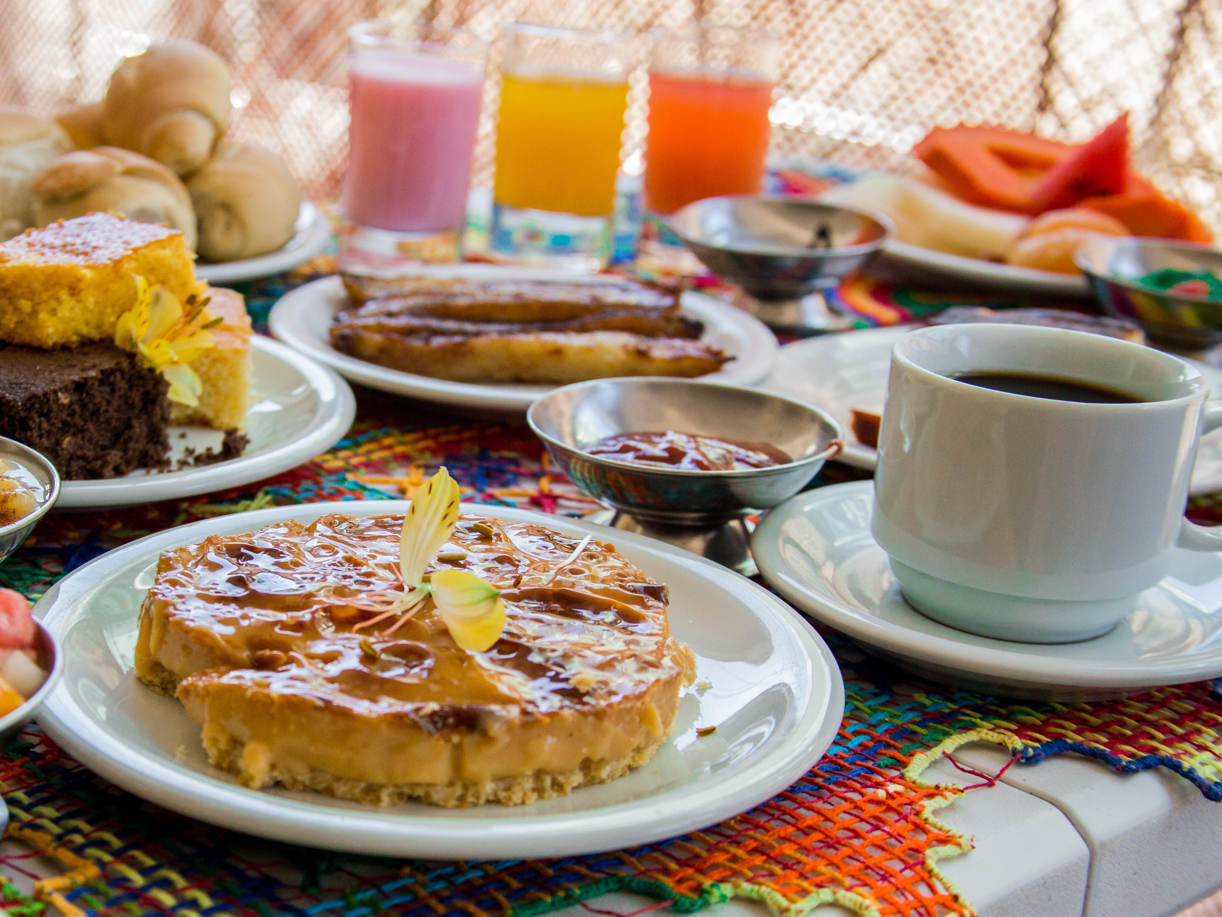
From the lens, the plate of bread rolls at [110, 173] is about 26.5 inches away.
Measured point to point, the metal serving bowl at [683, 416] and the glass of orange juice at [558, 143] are 11.3 inches apart.
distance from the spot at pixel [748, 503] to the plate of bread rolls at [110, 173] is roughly 12.3 inches
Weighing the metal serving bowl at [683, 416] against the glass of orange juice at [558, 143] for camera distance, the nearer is the metal serving bowl.
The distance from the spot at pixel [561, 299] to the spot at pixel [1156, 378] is 10.3 inches.
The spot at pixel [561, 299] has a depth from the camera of 26.1 inches.
